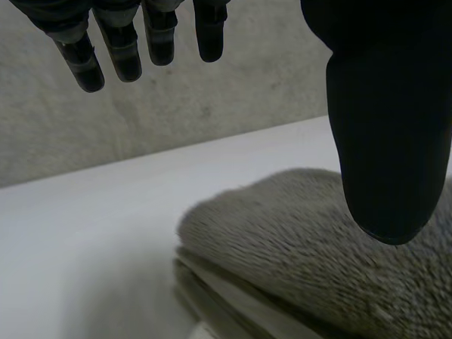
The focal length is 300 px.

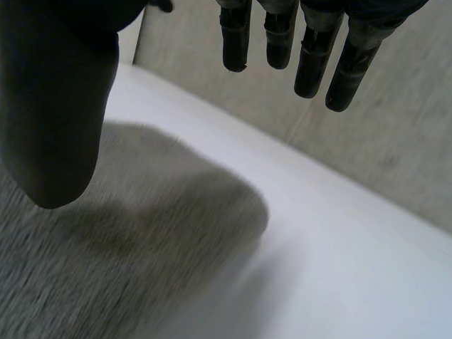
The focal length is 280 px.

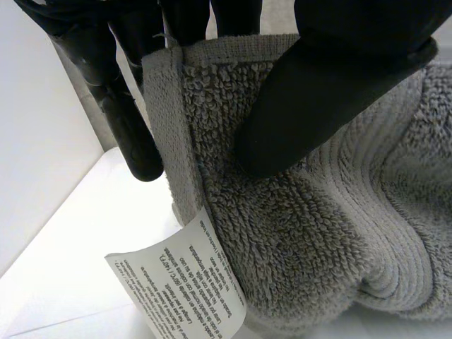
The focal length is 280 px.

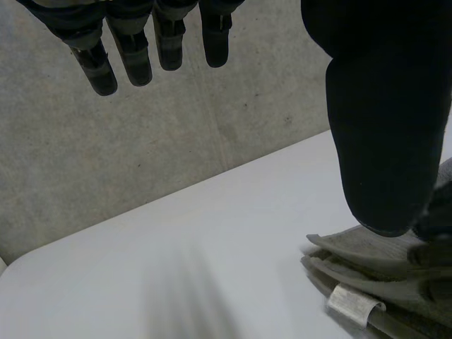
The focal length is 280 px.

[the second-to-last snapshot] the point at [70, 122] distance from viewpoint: 58 cm
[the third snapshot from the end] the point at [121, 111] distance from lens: 56 cm
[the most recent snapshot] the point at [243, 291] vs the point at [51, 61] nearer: the point at [243, 291]
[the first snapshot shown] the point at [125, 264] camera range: 35 cm
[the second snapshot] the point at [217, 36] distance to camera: 73 cm
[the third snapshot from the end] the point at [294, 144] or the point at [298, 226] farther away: the point at [294, 144]
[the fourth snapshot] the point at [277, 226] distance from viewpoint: 54 cm
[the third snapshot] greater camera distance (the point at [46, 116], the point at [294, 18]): the point at [294, 18]
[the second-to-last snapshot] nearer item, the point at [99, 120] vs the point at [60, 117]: the point at [60, 117]
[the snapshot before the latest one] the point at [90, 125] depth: 69 cm
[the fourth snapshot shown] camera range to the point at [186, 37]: 63 cm
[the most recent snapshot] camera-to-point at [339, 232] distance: 49 cm
